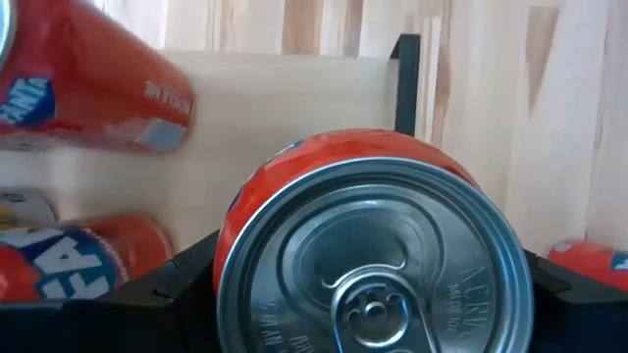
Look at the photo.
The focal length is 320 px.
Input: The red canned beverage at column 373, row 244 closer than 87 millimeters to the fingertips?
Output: yes
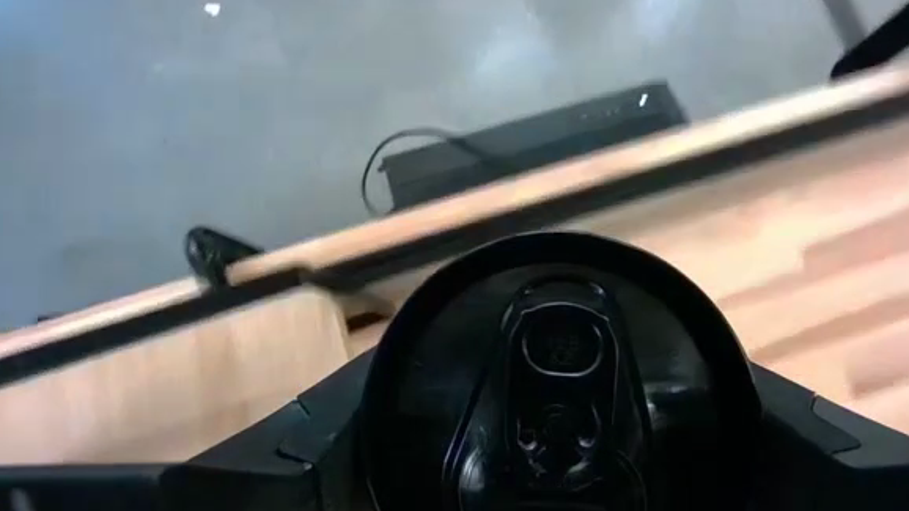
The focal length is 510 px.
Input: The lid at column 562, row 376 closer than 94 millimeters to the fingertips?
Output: yes
